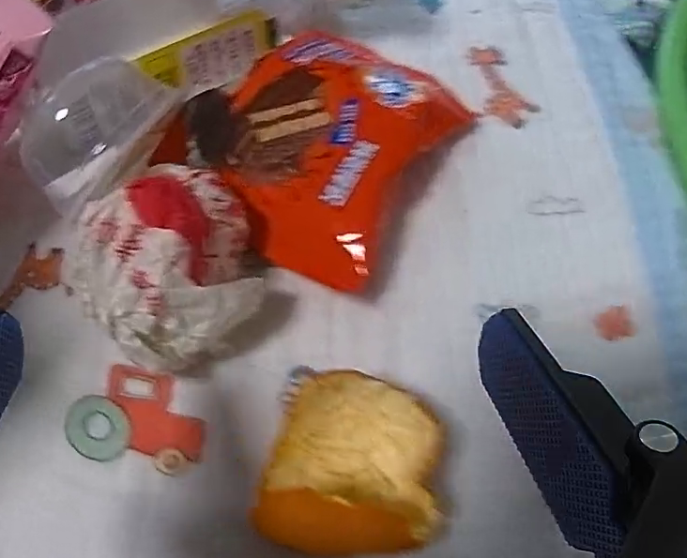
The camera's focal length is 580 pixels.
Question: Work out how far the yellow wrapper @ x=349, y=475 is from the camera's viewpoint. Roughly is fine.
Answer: 14 centimeters

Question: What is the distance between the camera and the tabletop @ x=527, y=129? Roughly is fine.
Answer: 22 centimeters

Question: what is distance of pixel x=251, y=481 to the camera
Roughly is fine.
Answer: 16 centimeters

